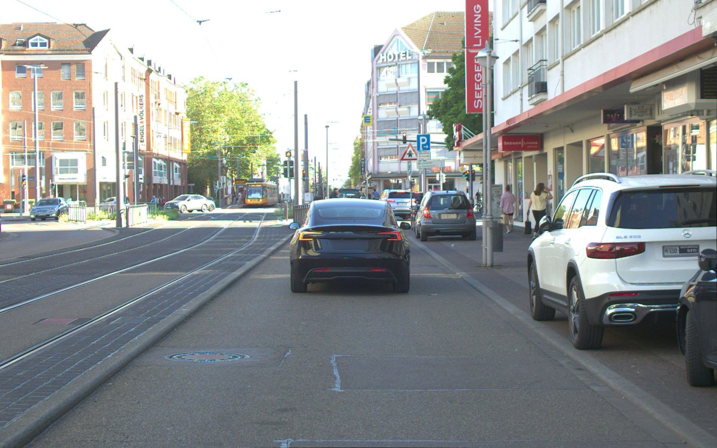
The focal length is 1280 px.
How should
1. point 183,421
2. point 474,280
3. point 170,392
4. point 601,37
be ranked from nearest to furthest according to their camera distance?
1. point 183,421
2. point 170,392
3. point 474,280
4. point 601,37

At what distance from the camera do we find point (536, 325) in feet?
48.8

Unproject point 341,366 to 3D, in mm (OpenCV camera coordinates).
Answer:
(-127, 1296, 11379)

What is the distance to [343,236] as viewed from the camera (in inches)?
735

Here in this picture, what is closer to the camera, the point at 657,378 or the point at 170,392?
the point at 170,392

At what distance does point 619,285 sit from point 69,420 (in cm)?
531

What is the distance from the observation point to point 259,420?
8.54 m

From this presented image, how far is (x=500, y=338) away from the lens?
44.6ft

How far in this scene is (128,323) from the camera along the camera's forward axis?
46.1 feet

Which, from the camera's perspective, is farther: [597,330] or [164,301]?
[164,301]

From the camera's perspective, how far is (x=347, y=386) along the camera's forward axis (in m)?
10.1

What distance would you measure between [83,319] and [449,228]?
26.3m

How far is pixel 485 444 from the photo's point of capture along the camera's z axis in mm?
7809

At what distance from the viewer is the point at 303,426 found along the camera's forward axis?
838cm

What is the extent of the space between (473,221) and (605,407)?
30.9 metres

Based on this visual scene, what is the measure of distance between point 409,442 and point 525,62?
4249 centimetres

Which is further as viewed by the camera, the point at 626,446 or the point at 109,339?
the point at 109,339

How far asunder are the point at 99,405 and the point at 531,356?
4.51 meters

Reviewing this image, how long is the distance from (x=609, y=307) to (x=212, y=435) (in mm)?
4847

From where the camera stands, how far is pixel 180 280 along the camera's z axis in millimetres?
20932

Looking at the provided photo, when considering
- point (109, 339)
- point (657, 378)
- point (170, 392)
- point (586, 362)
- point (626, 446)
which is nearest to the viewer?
point (626, 446)

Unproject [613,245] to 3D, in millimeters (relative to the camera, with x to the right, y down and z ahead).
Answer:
(2346, 237, 11676)

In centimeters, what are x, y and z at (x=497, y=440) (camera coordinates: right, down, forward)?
(89, 137, 801)
